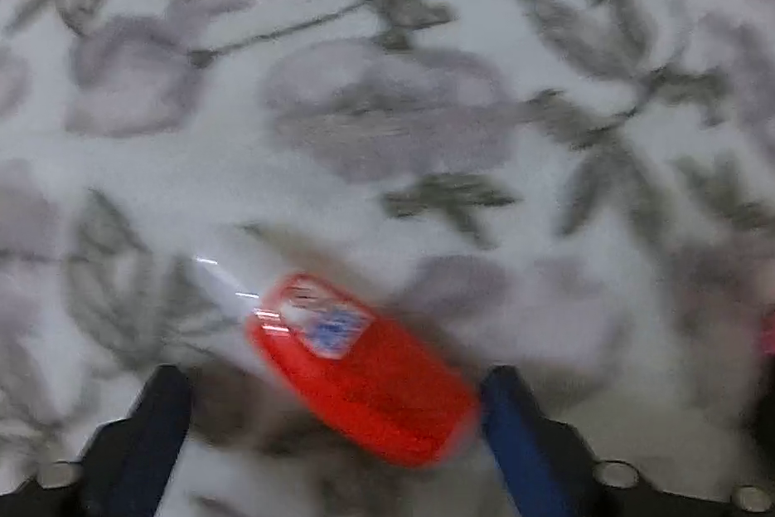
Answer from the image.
Let's figure out how wide the small red bottle at (346, 359) is. Answer in centimeters. Just the number.
Answer: 2.4
Need the closer of the small red bottle at (346, 359) and the floral blanket at (419, 26) to the camera.
Answer: small red bottle
